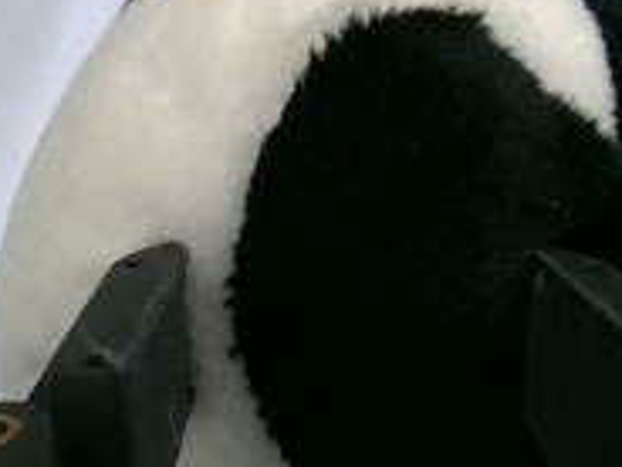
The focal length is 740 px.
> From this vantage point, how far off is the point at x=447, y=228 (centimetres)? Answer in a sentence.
The point at x=447, y=228 appears at a camera distance of 9.8 centimetres.
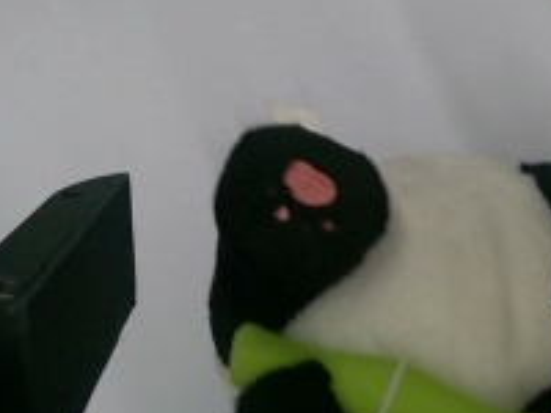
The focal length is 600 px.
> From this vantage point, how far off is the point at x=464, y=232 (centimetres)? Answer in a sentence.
The point at x=464, y=232 appears at a camera distance of 16.9 centimetres.
